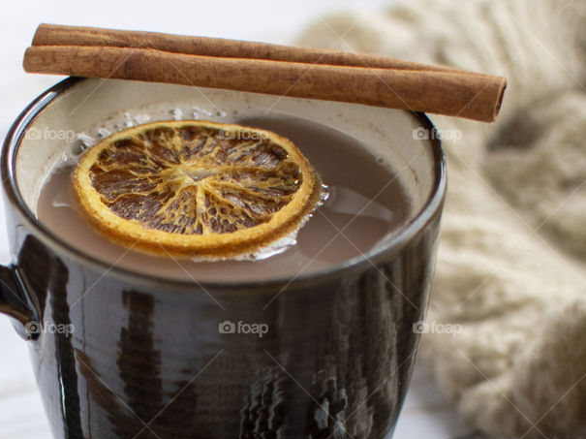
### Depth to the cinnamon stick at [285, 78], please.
36.5 cm

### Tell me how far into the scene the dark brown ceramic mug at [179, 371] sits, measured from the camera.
33.6 cm

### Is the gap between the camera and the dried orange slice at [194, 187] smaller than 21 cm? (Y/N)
N

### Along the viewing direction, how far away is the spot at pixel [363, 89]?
36.0 cm

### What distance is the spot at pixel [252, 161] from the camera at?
37.2 cm

